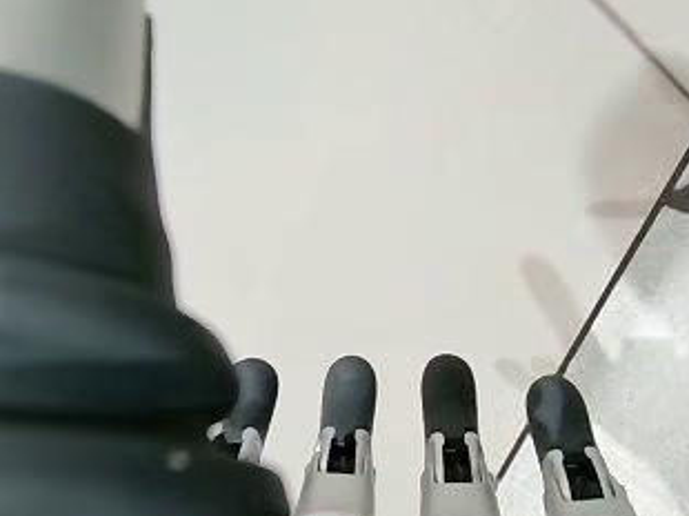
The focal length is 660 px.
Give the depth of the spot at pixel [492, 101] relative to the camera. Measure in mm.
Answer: 326 mm
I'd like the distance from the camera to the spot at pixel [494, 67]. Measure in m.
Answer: 0.313 m
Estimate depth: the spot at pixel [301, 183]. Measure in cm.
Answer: 27.4 cm
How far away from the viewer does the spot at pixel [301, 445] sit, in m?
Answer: 0.390 m
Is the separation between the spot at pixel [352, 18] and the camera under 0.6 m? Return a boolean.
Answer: True
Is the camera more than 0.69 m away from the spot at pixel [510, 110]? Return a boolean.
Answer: False
